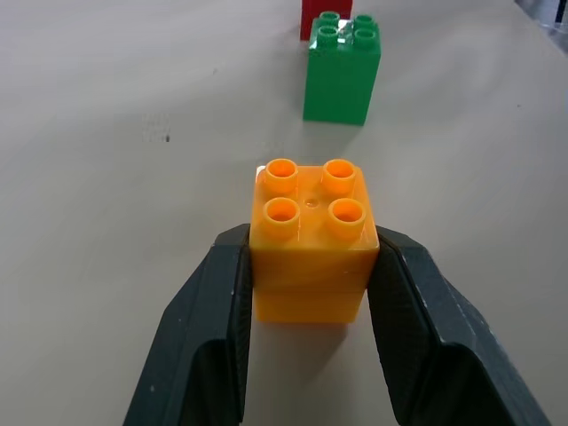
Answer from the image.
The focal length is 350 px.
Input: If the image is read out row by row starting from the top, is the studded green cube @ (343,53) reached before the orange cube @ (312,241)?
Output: yes
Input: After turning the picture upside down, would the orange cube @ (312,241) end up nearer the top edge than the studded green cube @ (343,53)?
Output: yes
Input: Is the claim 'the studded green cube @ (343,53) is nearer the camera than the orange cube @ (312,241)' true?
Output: no
